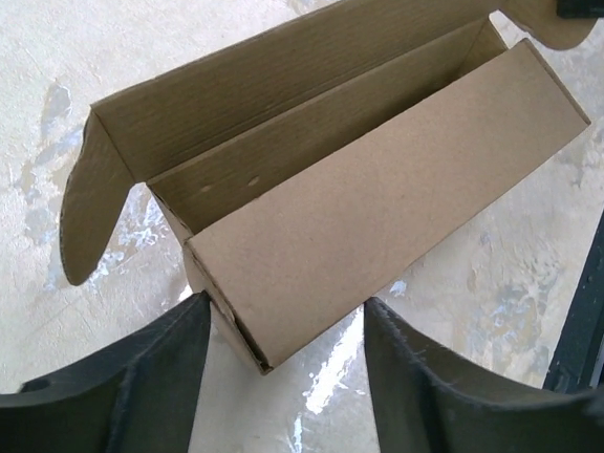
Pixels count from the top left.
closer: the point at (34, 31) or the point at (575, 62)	the point at (34, 31)
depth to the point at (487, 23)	19 cm
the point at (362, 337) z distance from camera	23 cm
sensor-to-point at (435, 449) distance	7 cm
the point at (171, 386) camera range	10 cm
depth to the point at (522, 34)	31 cm
